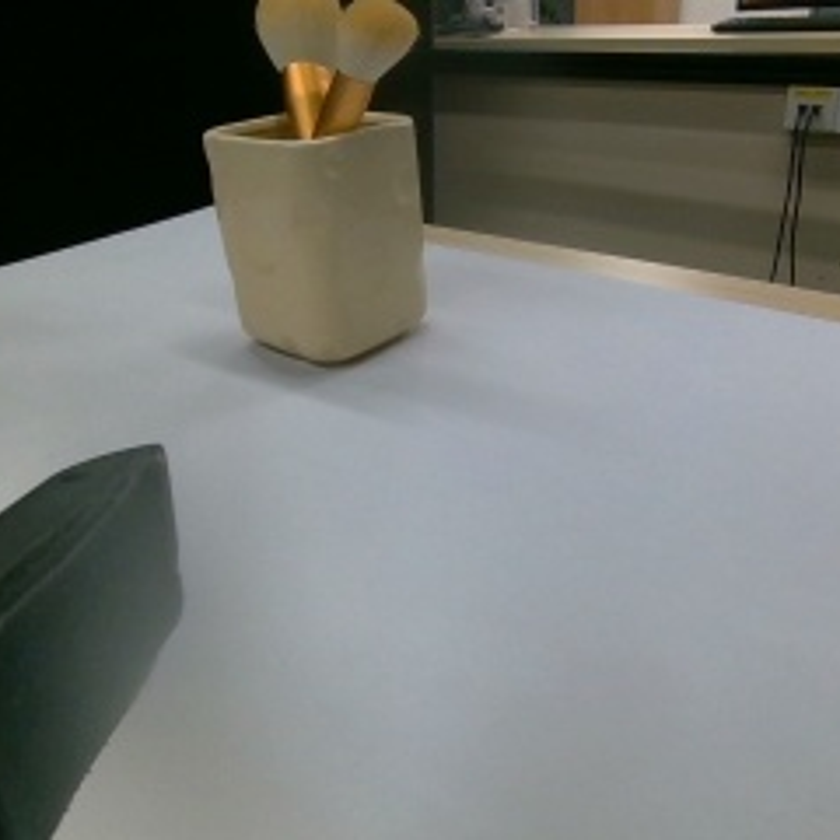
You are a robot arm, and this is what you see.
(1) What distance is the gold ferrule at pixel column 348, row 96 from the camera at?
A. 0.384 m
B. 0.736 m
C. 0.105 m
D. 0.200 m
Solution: A
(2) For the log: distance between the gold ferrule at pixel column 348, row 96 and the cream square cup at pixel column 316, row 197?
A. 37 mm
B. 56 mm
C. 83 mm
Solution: C
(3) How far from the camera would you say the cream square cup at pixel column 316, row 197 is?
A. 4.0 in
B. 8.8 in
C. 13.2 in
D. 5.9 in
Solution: C
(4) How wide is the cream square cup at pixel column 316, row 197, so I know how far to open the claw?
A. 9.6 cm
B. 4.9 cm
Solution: A
